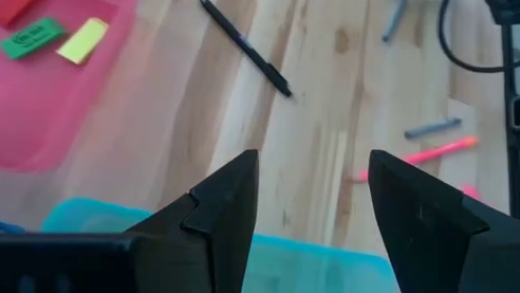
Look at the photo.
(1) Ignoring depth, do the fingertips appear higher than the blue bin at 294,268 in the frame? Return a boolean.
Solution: True.
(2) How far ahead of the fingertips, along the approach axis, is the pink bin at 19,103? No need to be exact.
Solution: 17cm from the fingertips.
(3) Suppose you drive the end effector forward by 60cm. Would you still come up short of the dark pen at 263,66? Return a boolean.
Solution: false
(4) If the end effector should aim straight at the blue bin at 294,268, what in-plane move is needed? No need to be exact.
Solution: Translate 1cm left and 19cm down.
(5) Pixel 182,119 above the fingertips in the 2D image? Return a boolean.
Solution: True.
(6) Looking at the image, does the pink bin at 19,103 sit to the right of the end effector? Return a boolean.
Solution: false
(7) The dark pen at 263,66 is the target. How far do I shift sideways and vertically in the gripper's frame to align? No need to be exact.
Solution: Shift 4cm left and 3cm down.
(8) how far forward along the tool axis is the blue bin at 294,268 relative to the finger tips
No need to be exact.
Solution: Roughly 15cm ahead of the tips.
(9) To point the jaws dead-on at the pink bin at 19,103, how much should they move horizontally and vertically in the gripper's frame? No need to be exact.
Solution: The gripper should go 24cm left and 4cm down.
